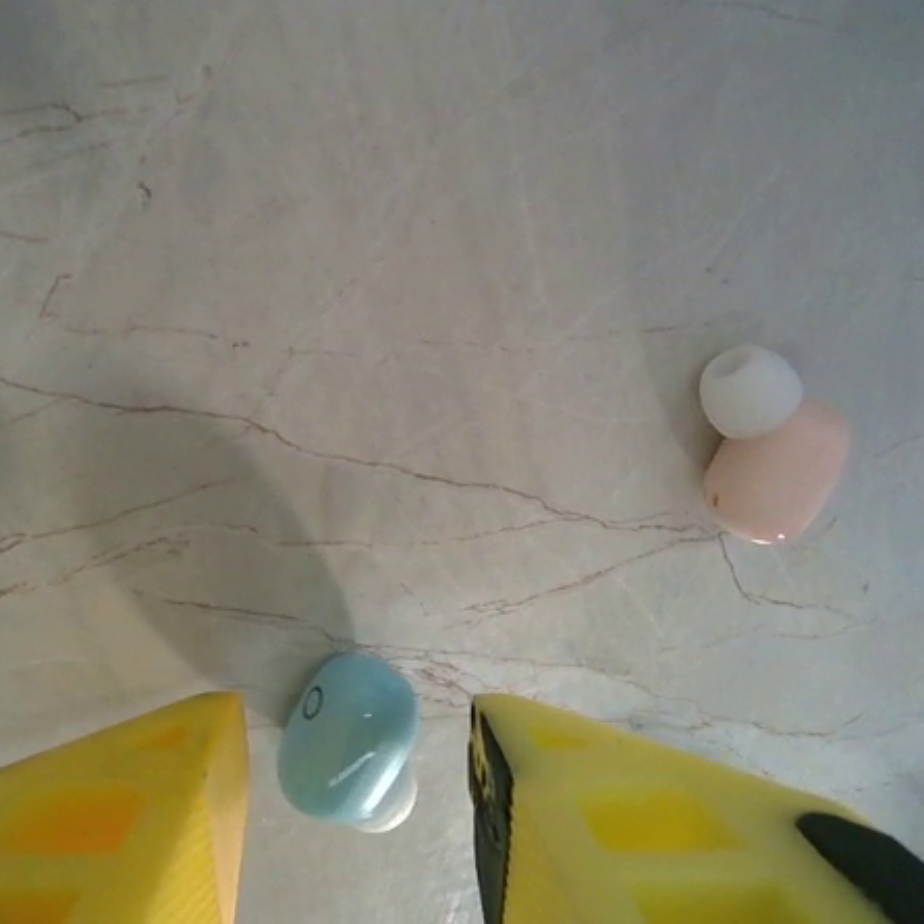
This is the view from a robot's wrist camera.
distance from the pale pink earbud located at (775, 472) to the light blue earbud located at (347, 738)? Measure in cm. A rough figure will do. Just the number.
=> 7
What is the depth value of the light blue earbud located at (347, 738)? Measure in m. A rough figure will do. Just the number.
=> 0.10
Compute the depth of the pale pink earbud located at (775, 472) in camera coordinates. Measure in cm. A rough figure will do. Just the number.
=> 11
